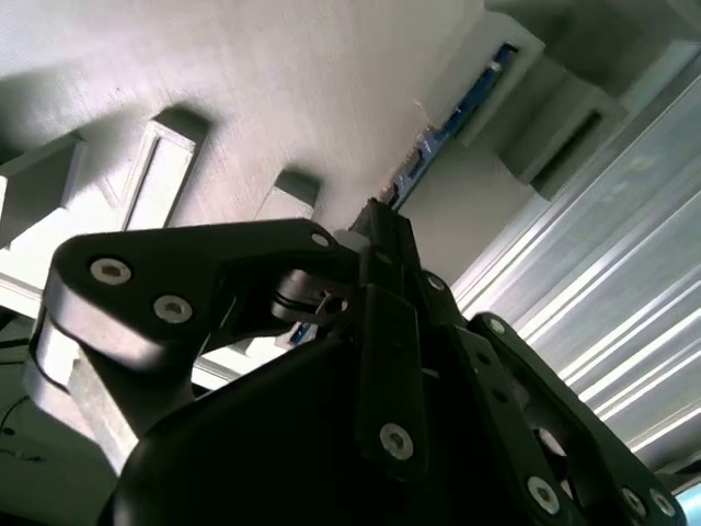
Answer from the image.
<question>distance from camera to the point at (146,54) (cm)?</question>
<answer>14.4 cm</answer>
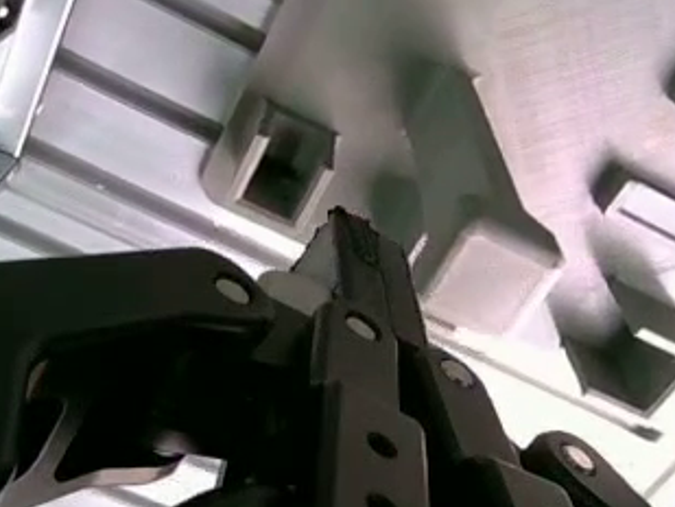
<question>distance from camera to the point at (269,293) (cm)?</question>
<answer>13.6 cm</answer>
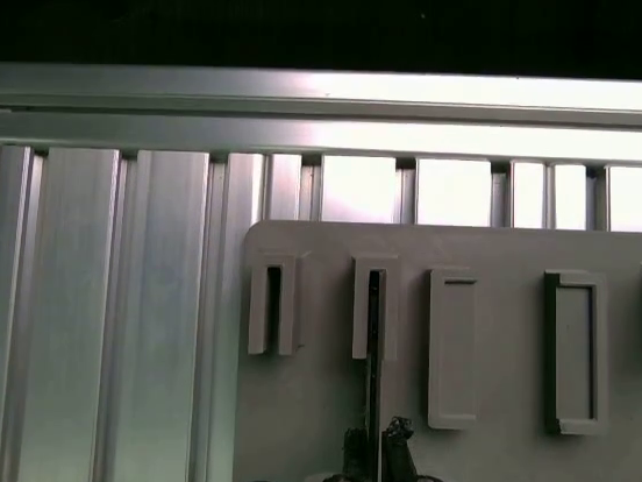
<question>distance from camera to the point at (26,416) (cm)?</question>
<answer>19.0 cm</answer>
